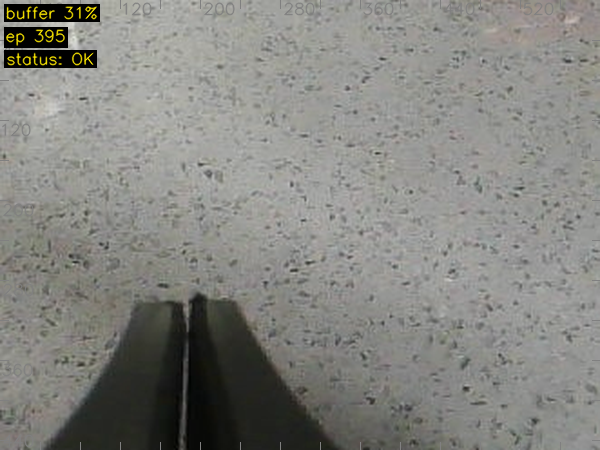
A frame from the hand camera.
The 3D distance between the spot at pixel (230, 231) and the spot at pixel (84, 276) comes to 46 mm.
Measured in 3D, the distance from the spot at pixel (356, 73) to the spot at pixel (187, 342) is 219 mm.
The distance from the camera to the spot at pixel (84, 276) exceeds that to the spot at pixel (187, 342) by 150 mm.
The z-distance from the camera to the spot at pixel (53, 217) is 264 mm.
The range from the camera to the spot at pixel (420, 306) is 259 mm.
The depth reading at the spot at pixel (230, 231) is 268 mm.
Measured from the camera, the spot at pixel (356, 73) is 309 mm away.
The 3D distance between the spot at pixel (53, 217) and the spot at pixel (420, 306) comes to 110 mm.
